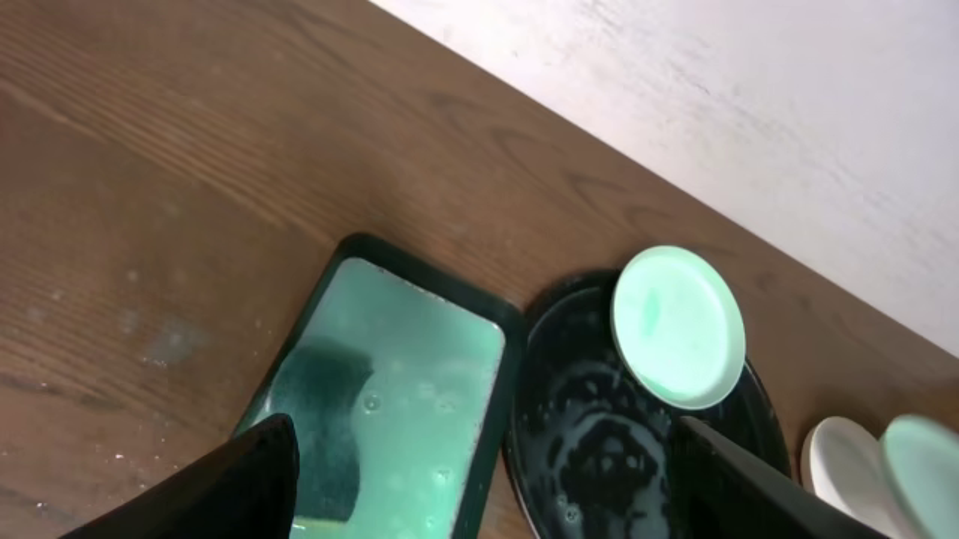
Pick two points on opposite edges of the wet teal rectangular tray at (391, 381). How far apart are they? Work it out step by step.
Actual span ≈ 19.5 cm
Opposite edges: (277, 359), (494, 466)
Span in pixels = sqrt((494 - 277)^2 + (466 - 359)^2) = 242 px
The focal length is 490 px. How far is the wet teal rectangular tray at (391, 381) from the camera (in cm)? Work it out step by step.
Depth = focal length * actual span / span in pixels = 490 * 19.5 / 242 = 39.5 cm
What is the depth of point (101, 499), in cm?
30.4
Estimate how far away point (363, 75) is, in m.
0.552
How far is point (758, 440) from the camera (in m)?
0.554
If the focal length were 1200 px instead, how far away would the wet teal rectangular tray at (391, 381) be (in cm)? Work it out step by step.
Depth = focal length * actual span / span in pixels = 1200 * 19.5 / 242 = 96.7 cm
